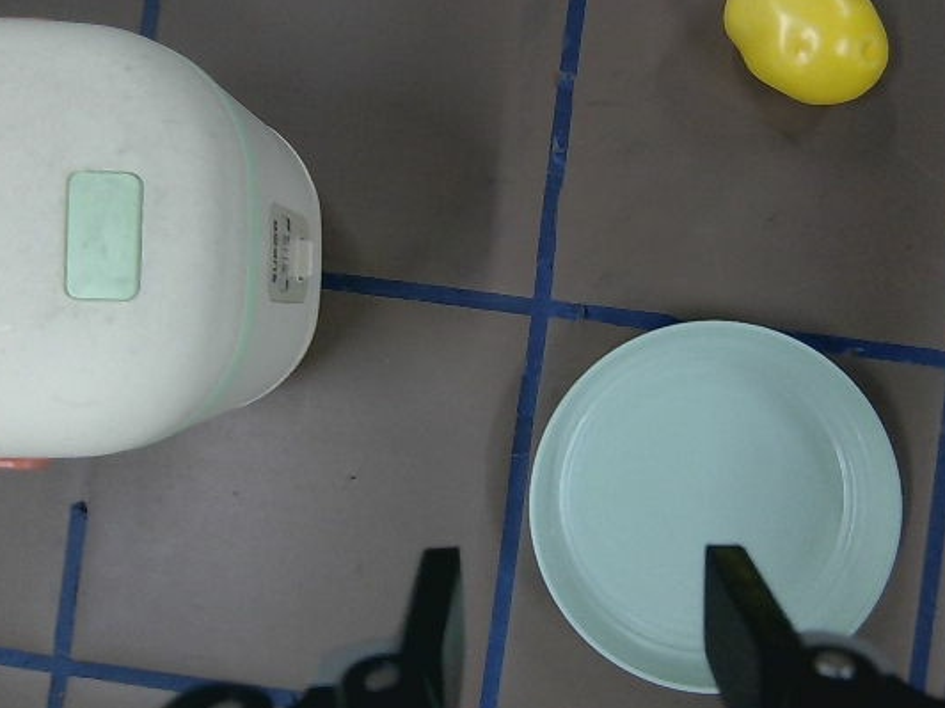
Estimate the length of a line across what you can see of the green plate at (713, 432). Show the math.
True span ≈ 20.4 cm
Edge pixels: (541, 573), (882, 425)
Span in pixels = √((882 − 541)² + (573 − 425)²) = 372 px
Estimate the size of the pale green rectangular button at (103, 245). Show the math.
True span ≈ 4.4 cm
Edge pixels: (102, 298), (106, 172)
Span in pixels = √((106 − 102)² + (298 − 172)²) = 126 px
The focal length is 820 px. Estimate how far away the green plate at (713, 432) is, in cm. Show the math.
Distance = focal length × true span / span in pixels = 820 × 20.4 / 372 = 45.0 cm
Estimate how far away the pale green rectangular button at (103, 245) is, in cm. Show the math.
Distance = focal length × true span / span in pixels = 820 × 4.4 / 126 = 28.6 cm
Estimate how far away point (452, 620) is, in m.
0.14
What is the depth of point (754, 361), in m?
0.46
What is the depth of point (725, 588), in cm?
14.2
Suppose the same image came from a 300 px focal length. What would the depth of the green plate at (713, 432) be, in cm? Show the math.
Distance = focal length × true span / span in pixels = 300 × 20.4 / 372 = 16.5 cm
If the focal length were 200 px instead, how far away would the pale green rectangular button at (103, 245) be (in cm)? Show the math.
Distance = focal length × true span / span in pixels = 200 × 4.4 / 126 = 7.0 cm
